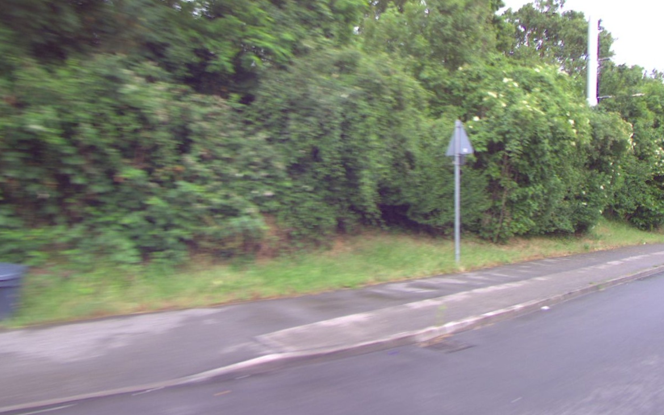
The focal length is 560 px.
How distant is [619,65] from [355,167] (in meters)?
19.0

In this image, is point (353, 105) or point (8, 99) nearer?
point (8, 99)

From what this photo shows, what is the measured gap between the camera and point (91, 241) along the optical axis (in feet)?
28.7

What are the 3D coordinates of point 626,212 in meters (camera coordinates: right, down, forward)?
(13.71, 0.21, 28.15)

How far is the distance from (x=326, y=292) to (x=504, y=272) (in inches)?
195

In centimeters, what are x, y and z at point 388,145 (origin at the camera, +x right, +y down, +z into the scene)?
(122, -133, 1264)

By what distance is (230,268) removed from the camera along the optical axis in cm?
967

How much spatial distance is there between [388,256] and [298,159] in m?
2.98

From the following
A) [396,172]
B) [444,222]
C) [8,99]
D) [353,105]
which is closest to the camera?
[8,99]

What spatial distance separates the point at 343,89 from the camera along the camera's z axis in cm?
1076

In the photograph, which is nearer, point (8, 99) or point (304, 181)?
point (8, 99)

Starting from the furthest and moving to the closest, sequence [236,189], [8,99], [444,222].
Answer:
[444,222]
[236,189]
[8,99]

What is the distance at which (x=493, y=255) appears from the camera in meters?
14.1

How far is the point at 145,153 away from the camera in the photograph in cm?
978

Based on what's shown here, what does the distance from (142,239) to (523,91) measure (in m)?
12.1

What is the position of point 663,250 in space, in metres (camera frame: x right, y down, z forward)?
(10.90, 1.36, 19.98)

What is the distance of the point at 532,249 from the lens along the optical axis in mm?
16023

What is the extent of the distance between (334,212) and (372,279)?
1.88 m

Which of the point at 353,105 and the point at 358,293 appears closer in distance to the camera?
the point at 358,293

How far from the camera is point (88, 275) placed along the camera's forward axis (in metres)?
7.46

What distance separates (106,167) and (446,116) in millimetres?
10470

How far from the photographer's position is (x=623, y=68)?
1019 inches

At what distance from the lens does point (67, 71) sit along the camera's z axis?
859 cm
